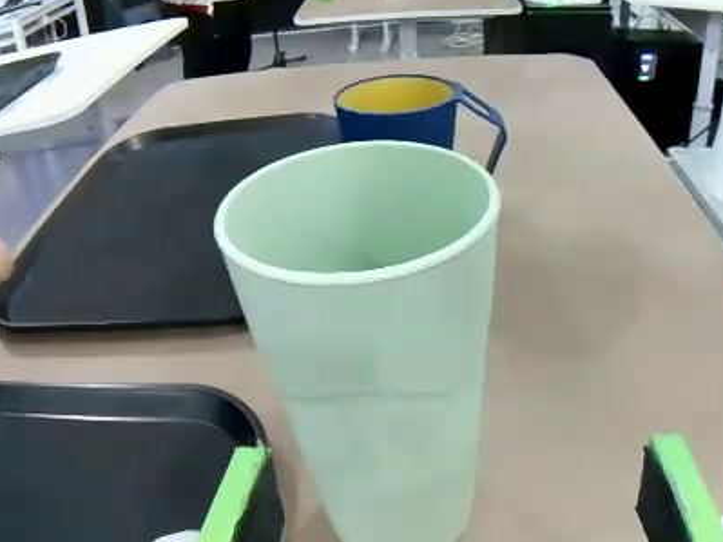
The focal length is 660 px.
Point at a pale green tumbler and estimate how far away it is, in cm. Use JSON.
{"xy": [357, 247], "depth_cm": 24.9}
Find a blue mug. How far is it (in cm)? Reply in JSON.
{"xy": [426, 122], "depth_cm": 38.2}
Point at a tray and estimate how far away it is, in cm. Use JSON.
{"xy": [124, 258], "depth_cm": 46.8}
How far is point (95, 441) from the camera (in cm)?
31.8
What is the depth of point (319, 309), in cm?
16.7
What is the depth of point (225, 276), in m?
0.443
